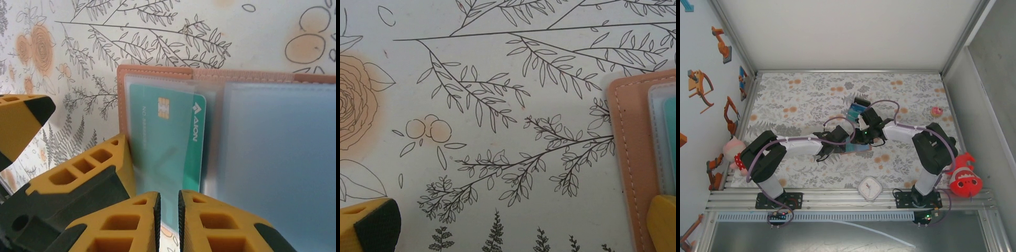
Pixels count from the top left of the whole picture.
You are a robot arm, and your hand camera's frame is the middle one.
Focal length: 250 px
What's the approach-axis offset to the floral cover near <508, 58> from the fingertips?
about 0.033 m
